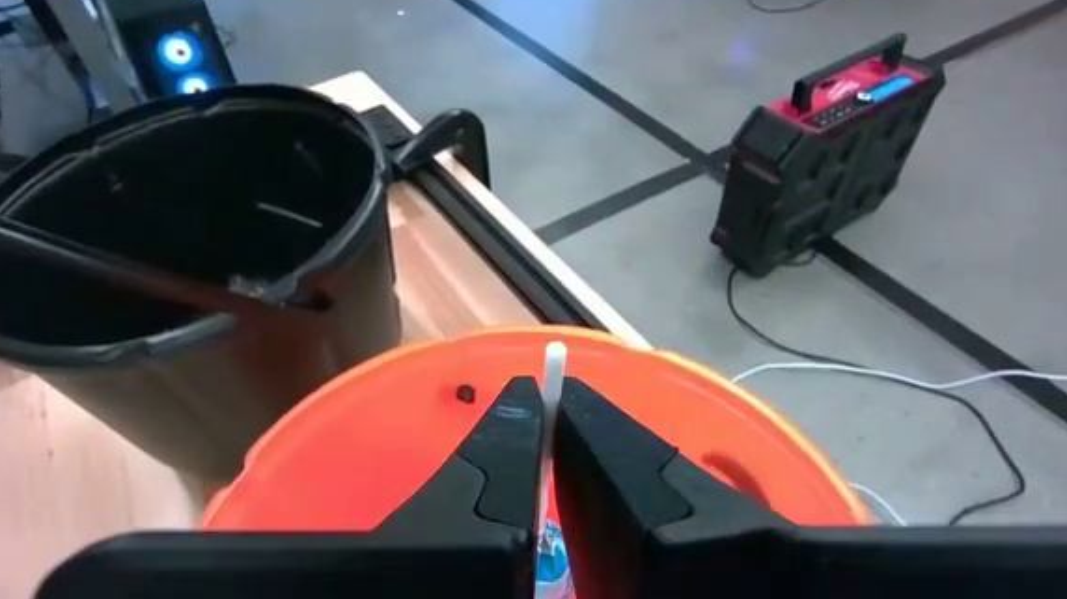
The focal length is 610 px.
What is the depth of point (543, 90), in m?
2.170
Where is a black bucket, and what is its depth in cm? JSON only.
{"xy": [222, 185], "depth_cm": 34.4}
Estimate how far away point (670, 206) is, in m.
1.700
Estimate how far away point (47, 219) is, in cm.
28.7
